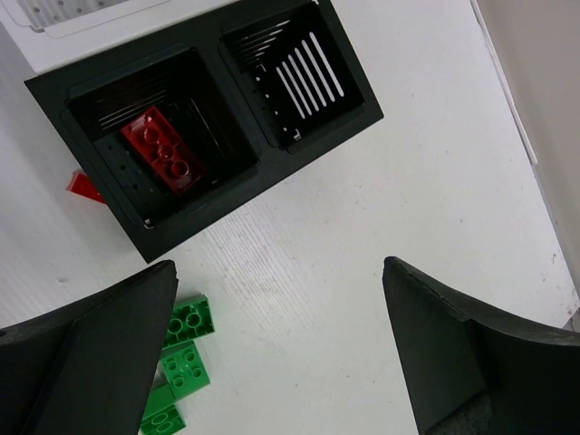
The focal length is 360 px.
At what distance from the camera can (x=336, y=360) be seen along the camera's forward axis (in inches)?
15.41

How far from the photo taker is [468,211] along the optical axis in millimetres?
478

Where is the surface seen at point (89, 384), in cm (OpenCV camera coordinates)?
(-4.9, 3.9, 8.5)

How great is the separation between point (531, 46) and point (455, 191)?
0.232 m

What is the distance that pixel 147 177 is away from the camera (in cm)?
29.4

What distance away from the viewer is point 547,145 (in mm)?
539

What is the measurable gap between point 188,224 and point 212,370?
19.4 centimetres

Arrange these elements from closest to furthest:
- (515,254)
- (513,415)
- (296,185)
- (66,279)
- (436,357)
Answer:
(513,415)
(436,357)
(66,279)
(296,185)
(515,254)

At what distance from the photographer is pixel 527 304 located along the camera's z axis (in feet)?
1.746

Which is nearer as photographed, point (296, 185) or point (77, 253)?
point (77, 253)

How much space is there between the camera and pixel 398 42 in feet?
1.409

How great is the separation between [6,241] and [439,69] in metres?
0.495

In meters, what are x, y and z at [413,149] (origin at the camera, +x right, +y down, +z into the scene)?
(0.150, -0.087, 0.439)

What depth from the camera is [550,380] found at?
53 mm

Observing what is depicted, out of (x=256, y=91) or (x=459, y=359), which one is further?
(x=256, y=91)

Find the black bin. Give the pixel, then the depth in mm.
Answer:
(180, 226), 200 mm

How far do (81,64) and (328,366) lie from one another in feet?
1.141

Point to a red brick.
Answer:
[163, 149]

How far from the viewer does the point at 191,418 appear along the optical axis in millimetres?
327
